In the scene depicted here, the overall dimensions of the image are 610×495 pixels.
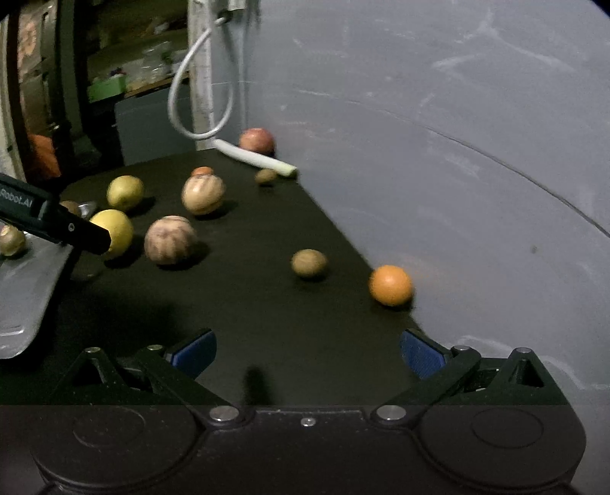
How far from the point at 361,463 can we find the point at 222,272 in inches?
9.27

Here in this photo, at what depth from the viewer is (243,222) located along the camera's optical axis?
12.82 inches

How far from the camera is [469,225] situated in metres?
0.154

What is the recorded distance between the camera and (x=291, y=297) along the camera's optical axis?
0.235m

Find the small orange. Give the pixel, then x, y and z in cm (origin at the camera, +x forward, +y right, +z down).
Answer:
[391,286], at (21.2, 6.2, 1.8)

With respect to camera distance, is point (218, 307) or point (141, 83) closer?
point (218, 307)

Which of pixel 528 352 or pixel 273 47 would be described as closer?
pixel 528 352

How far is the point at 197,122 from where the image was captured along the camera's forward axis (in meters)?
0.750

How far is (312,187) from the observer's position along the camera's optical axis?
1.240 feet

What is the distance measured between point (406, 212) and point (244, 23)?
0.720 meters

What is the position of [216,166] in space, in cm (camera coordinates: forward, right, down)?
(47.5, -16.8, -17.3)

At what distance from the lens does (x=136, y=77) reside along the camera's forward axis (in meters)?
1.384

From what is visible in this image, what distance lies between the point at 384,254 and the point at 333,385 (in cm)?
13.0

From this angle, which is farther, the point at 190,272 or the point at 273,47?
the point at 273,47

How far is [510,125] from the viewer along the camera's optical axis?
10.7 cm

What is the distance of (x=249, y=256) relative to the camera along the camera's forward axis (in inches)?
10.86

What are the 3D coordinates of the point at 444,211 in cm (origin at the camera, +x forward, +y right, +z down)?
(17.2, 8.9, -3.3)

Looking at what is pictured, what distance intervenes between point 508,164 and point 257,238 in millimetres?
247
